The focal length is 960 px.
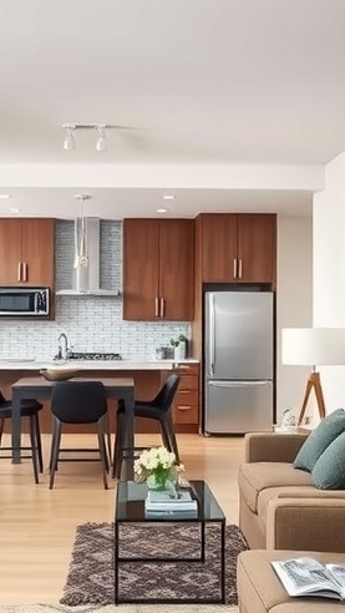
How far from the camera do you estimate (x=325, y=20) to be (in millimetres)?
4191

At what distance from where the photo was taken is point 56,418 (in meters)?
7.26

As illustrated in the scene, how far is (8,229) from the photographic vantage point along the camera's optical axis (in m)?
10.9

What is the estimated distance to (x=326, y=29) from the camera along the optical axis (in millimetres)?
4307

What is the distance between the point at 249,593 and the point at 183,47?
102 inches

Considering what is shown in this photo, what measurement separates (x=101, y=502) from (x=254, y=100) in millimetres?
2873

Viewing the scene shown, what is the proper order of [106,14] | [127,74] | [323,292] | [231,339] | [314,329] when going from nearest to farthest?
[106,14] < [127,74] < [314,329] < [323,292] < [231,339]

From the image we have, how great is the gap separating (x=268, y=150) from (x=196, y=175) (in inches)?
33.1

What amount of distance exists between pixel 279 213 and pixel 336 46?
5.76 m

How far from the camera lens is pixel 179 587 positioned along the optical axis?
4392mm

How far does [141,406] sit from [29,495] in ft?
4.67

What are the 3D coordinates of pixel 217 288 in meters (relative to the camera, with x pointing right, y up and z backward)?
(0.48, 0.19, -10.64)

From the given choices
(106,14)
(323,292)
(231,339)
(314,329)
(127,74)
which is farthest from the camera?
(231,339)

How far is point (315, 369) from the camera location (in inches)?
305

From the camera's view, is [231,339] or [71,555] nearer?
[71,555]

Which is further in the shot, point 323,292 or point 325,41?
point 323,292

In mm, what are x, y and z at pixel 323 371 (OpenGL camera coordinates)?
(1195, -527, -7747)

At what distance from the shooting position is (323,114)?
5934mm

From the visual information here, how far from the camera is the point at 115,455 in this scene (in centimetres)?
783

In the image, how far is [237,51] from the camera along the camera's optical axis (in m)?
4.61

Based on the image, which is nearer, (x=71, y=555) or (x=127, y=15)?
(x=127, y=15)

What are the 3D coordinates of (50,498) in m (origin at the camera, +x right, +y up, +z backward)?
(-0.87, -1.37, -6.71)

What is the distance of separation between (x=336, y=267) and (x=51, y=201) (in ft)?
11.1
